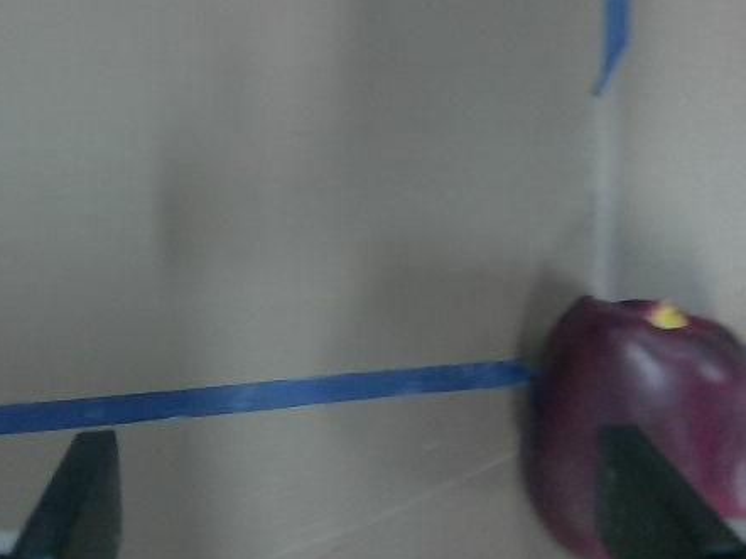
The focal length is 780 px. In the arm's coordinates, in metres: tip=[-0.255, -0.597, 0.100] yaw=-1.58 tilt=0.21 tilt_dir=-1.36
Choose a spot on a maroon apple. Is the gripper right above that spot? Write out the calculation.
Maroon apple: pixel (645, 363)
Spot straight below the gripper: (268, 314)
Offset right in the image ≈ 0.118 m
Offset up in the image ≈ -0.016 m
Image right, in the arm's axes = (cos(yaw), sin(yaw)) = (cos(-1.58), sin(-1.58)) = (-0.009, -1.000)
Image up, in the arm's axes = (-sin(yaw), cos(yaw)) = (1.000, -0.009)
Move = offset right × image right + offset up × image up = 0.118 × (-0.009, -1.000) + (-0.016) × (1.000, -0.009) = (-0.017, -0.118) m
Goal = tip + move = (-0.255, -0.597) + (-0.017, -0.118) = (-0.272, -0.715) m
Distance to move = √((-0.017)² + (-0.118)²) = 0.119 m
Lined up (within 0.02 m)? 0.119 ≥ 0.02, so no
